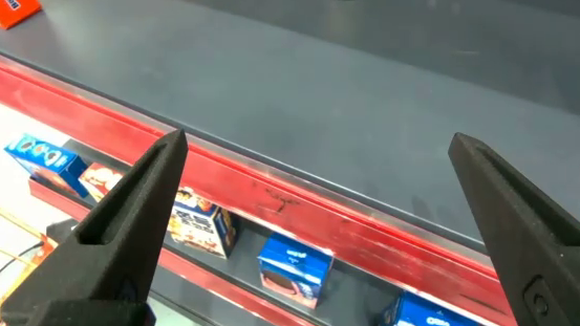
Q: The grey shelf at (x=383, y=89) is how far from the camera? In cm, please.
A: 31.5
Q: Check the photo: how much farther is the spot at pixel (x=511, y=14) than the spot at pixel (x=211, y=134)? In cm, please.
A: 11.4
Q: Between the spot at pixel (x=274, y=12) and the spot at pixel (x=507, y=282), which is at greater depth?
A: spot at pixel (x=274, y=12)
